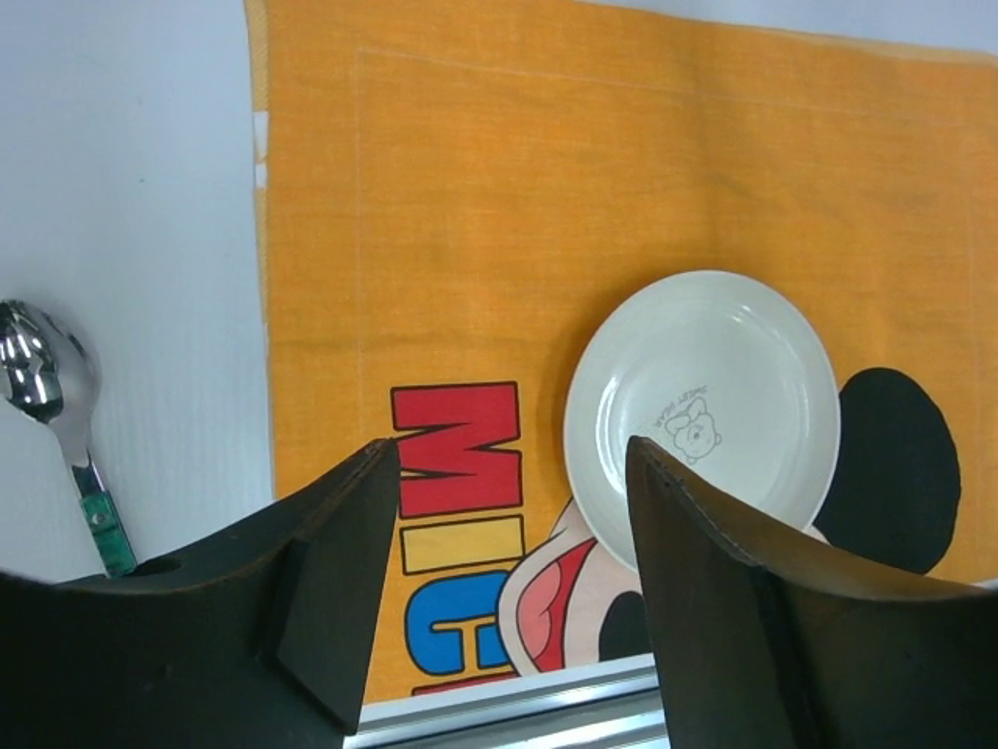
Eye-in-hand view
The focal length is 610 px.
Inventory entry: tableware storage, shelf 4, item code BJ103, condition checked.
Input: How far into the scene is the spoon at (x=44, y=362), counting from the camera? Use inches. Tell me briefly.
Output: The depth is 11.0 inches.
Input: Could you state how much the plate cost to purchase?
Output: The photo cannot show its price.
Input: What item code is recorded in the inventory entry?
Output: BJ103
Input: For alignment with the spoon at (x=44, y=362), would you move the gripper left or right? Tell me briefly.
Output: Hmm, left.
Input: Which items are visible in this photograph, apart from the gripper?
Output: A plate, a spoon and a printed cloth.
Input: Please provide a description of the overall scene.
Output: A white plate with a small bear drawing rests on an orange cloth printed with large colourful letters and part of a cartoon face. A metal spoon with a green handle lies to the left on a white surface. Two dark gripper fingers extend into view from the bottom of the image.
